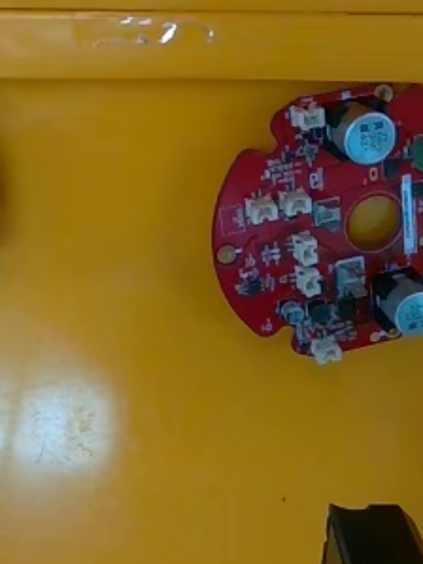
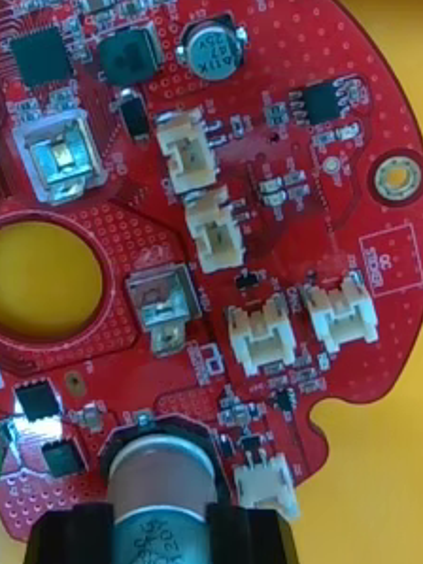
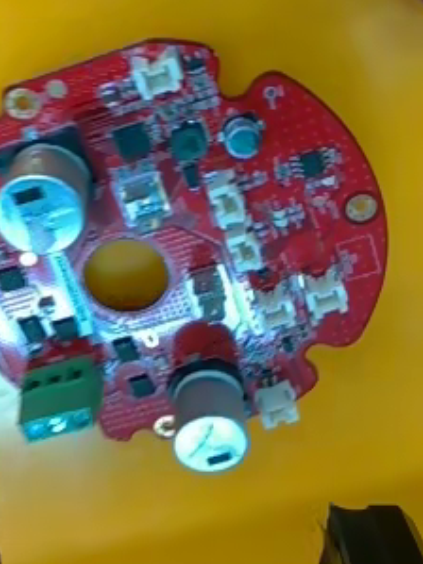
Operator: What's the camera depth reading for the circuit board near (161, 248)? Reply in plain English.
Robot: Looking through the camera, the circuit board near (161, 248) is about 15.2 centimetres away.
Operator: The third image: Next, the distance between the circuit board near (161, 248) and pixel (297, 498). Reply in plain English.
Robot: The Euclidean distance from the circuit board near (161, 248) to pixel (297, 498) measures 9.4 centimetres.
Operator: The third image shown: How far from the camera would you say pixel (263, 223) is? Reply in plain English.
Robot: Pixel (263, 223) is at a depth of 15.0 centimetres.
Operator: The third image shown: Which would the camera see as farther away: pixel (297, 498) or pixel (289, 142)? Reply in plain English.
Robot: Seen from the camera, of pixel (297, 498) and pixel (289, 142) the further one is pixel (297, 498).
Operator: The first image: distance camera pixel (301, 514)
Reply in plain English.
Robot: Pixel (301, 514) is at a depth of 30.9 centimetres.
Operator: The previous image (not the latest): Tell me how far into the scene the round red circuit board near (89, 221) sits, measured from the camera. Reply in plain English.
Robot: The distance between the camera and the round red circuit board near (89, 221) comes out to 9.7 centimetres.
